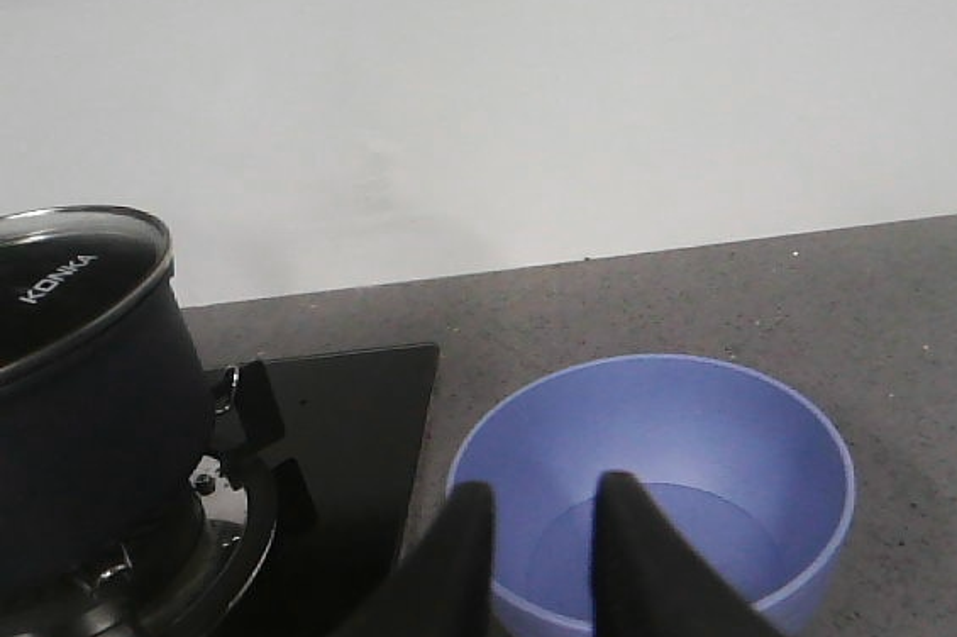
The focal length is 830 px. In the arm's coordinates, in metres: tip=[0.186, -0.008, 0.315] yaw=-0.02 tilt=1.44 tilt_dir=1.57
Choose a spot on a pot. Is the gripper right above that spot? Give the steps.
Pot: at (85, 382)
Where the gripper would land: (560, 566)
Offset right in the picture ≈ -0.171 m
Offset up in the picture ≈ 0.161 m
Picture right, in the arm's axes = (cos(yaw), sin(yaw)) = (cos(-0.02), sin(-0.02)) = (1.000, -0.020)
Picture up, in the arm's axes = (-sin(yaw), cos(yaw)) = (0.020, 1.000)
Move = offset right * picture right + offset up * picture up = -0.171 * (1.000, -0.020) + 0.161 * (0.020, 1.000) = (-0.168, 0.164) m
Goal = tip + move = (0.186, -0.008) + (-0.168, 0.164) = (0.018, 0.156) m
Length of the move = sqrt((-0.168)^2 + 0.164^2) = 0.235 m
Lined up (within 0.02 m)? 0.235 >= 0.02, so no
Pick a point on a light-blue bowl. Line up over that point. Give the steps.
Light-blue bowl: at (678, 465)
Where the gripper would land: (560, 566)
Offset right in the picture ≈ 0.036 m
Offset up in the picture ≈ 0.213 m
Picture right, in the arm's axes = (cos(yaw), sin(yaw)) = (cos(-0.02), sin(-0.02)) = (1.000, -0.020)
Picture up, in the arm's axes = (-sin(yaw), cos(yaw)) = (0.020, 1.000)
Move = offset right * picture right + offset up * picture up = 0.036 * (1.000, -0.020) + 0.213 * (0.020, 1.000) = (0.040, 0.212) m
Goal = tip + move = (0.186, -0.008) + (0.040, 0.212) = (0.226, 0.204) m
Length of the move = sqrt(0.040^2 + 0.212^2) = 0.216 m
Lined up already (within 0.02 m)? 0.216 >= 0.02, so no
